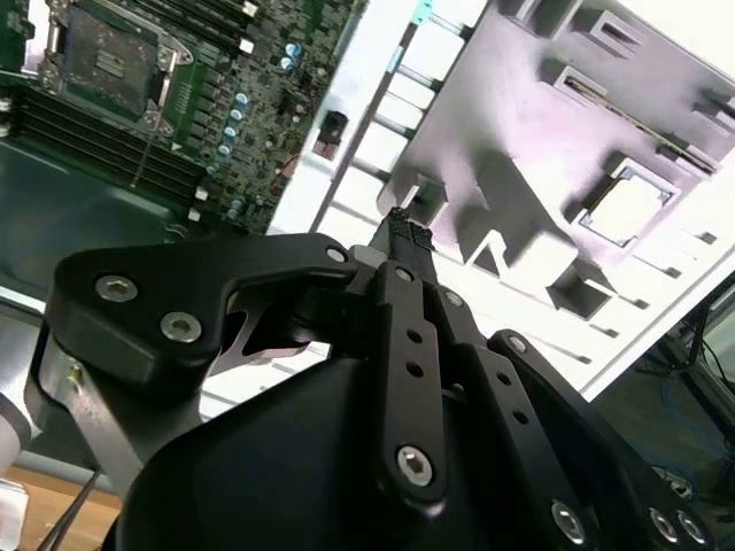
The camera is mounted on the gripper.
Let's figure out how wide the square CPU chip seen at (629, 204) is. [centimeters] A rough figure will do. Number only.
5

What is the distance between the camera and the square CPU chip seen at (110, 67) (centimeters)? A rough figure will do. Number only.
32

